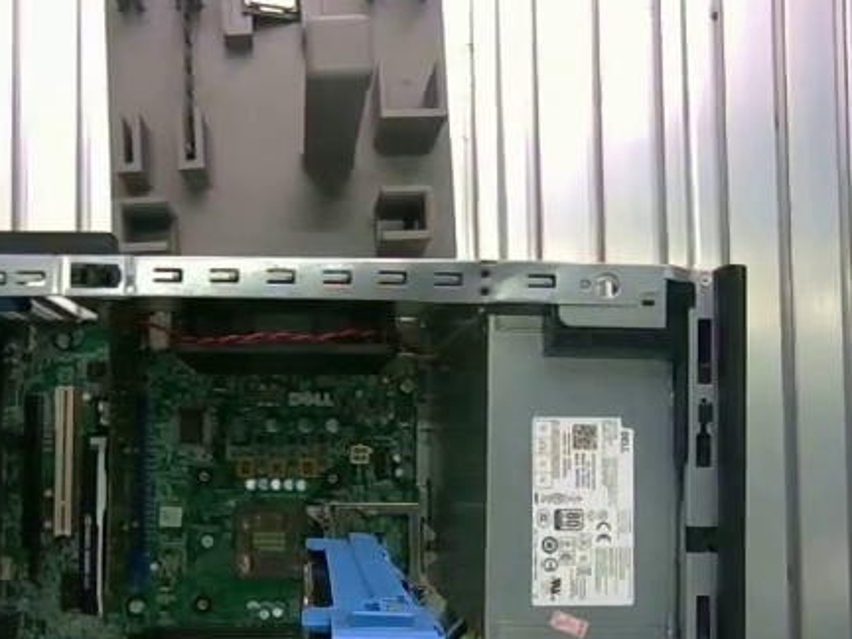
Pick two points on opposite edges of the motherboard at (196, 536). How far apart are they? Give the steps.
Actual size: about 24.3 cm
Opposite edges: (3, 531), (423, 542)
Apparent size = sqrt((423 - 3)^2 + (542 - 531)^2) = 420 px
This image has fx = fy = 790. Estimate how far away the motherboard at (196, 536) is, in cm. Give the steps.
Depth = focal length * actual size / apparent size = 790 * 24.3 / 420 = 45.7 cm
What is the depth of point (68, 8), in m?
0.48
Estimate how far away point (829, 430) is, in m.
0.49
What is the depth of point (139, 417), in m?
0.44
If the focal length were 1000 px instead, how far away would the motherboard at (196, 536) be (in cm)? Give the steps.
Depth = focal length * actual size / apparent size = 1000 * 24.3 / 420 = 57.9 cm
